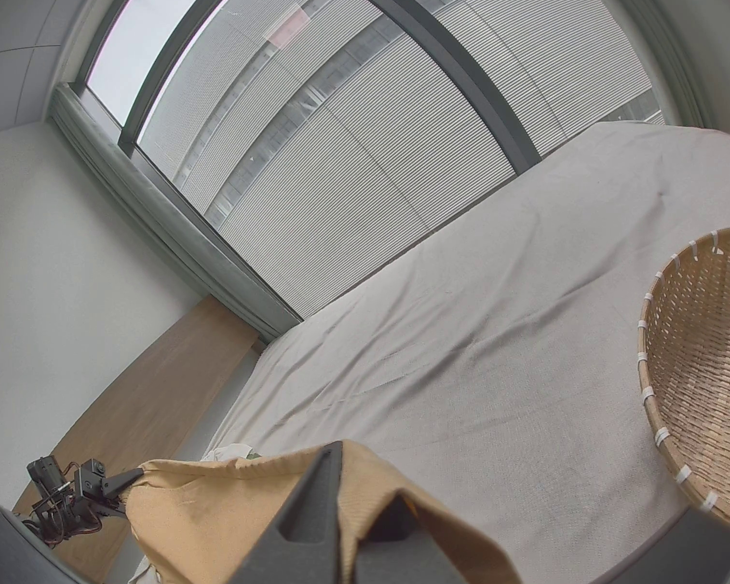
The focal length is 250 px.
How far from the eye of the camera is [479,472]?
0.23 m

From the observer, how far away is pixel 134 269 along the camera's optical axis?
102.7cm

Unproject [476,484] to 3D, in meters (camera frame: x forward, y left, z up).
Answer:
(0.215, -0.127, -0.205)

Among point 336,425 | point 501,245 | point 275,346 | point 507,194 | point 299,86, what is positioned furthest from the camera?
point 275,346

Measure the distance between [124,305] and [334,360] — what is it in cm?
111.6

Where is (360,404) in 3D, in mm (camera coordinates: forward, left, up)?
(460, 7, -218)

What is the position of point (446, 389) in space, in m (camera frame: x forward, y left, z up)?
(0.357, -0.126, -0.146)

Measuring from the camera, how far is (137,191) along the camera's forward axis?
98.2 centimetres

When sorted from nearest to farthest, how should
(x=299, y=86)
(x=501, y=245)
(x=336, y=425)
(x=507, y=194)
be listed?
(x=336, y=425) → (x=501, y=245) → (x=507, y=194) → (x=299, y=86)

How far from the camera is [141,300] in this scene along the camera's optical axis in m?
0.99

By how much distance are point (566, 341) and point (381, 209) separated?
0.99 meters

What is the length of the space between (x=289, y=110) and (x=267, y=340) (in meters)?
1.23

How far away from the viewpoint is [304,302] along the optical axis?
56.19 inches

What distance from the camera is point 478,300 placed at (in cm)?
47.3

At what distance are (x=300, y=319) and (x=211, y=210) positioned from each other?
822 mm

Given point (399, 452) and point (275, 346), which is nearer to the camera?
point (399, 452)

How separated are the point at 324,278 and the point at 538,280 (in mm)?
1086

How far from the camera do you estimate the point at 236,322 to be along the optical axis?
133.6 centimetres

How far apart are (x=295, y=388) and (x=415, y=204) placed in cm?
91.6

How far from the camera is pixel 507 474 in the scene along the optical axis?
0.665ft

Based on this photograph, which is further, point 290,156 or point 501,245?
point 290,156

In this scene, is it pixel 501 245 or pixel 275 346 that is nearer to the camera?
pixel 501 245

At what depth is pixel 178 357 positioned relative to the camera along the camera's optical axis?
0.96 meters
